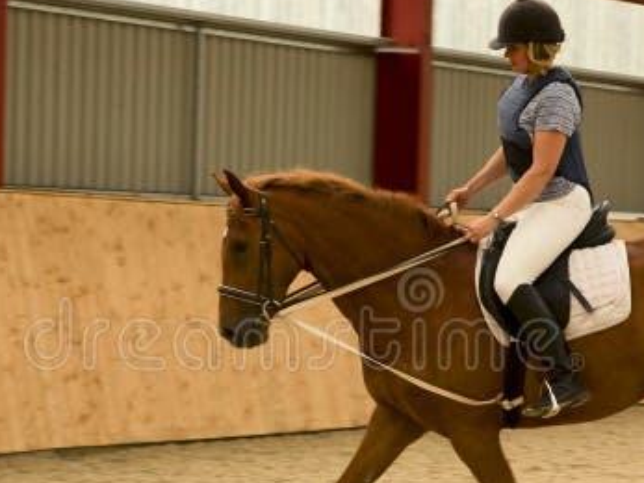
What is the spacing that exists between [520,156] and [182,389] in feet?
17.8

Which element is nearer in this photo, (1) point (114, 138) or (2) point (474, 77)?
(1) point (114, 138)

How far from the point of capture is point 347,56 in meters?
14.4

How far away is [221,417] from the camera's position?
36.1ft

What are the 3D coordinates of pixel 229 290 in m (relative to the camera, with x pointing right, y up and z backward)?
(-0.34, -0.18, -5.53)

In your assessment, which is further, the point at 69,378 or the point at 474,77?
the point at 474,77

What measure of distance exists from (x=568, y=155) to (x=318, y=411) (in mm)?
6316

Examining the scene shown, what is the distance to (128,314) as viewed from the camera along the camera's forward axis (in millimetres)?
10559

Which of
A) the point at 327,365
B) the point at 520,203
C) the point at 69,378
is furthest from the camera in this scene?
the point at 327,365

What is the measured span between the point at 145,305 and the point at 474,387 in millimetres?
5315

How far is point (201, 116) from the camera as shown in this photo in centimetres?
1323

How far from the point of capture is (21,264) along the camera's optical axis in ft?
32.8

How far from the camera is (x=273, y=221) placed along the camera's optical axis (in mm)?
5677

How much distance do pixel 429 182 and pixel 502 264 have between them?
9.22 metres

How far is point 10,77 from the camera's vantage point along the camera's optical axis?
11778 mm

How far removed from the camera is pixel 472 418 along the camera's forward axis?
5.69 metres

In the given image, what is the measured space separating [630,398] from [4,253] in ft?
17.0

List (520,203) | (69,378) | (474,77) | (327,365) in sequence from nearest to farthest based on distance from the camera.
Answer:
(520,203) < (69,378) < (327,365) < (474,77)

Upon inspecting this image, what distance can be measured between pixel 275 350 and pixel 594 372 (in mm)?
5744

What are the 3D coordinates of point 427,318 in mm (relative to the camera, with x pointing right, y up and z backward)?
(404, -294, -5794)

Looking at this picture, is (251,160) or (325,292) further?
(251,160)

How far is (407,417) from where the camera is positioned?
19.2 ft

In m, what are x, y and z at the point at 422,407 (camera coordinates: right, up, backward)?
(0.38, -0.63, -5.70)
